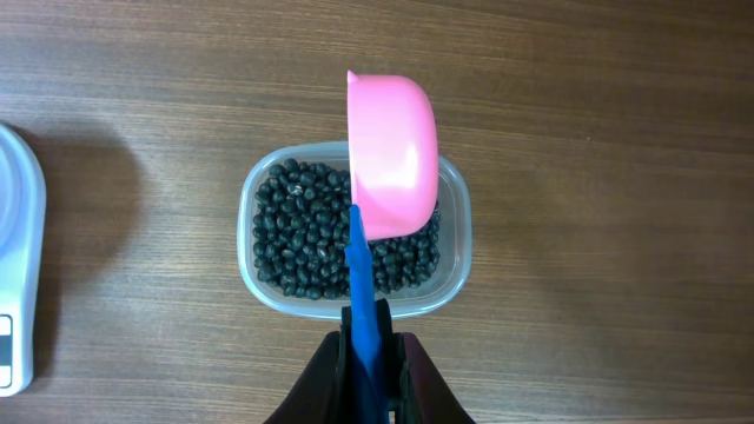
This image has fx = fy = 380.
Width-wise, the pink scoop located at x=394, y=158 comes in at 3.2 centimeters.
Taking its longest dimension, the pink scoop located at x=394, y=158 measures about 6.2 centimeters.
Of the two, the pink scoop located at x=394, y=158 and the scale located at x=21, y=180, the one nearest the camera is the pink scoop.
